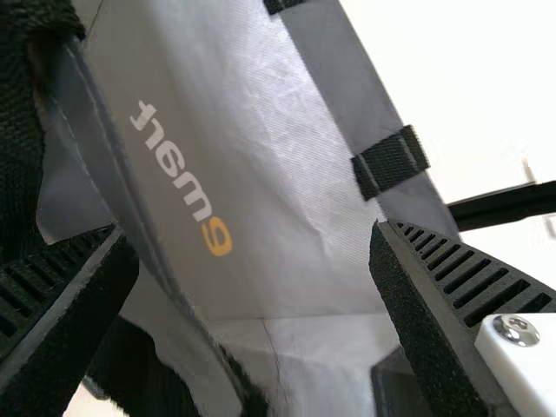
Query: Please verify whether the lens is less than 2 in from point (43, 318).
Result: nope
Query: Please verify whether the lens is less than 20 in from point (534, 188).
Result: yep
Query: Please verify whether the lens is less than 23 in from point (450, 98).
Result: yep
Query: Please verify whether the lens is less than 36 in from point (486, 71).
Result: yep
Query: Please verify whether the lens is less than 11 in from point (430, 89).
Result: nope
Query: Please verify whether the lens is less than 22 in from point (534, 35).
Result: yep
